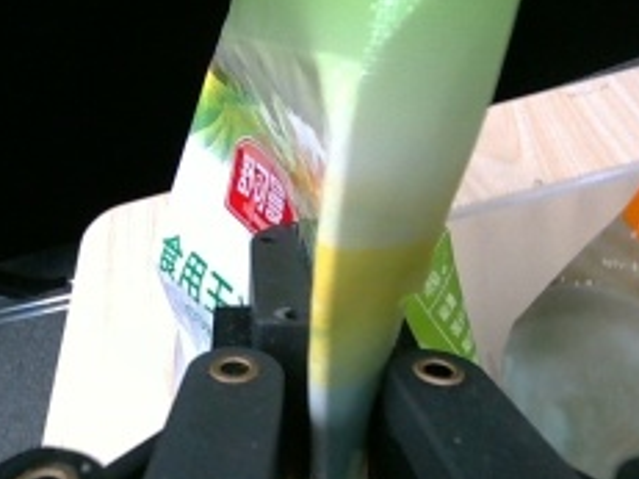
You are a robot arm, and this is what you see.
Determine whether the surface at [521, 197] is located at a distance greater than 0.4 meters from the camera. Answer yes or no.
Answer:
no
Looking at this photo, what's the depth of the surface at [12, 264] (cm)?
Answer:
118.0 centimeters
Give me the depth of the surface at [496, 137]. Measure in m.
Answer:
0.338 meters
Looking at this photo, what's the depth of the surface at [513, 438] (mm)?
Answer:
64 millimeters
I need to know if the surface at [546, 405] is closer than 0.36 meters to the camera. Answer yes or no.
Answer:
yes
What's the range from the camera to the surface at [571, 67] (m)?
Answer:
0.923 meters
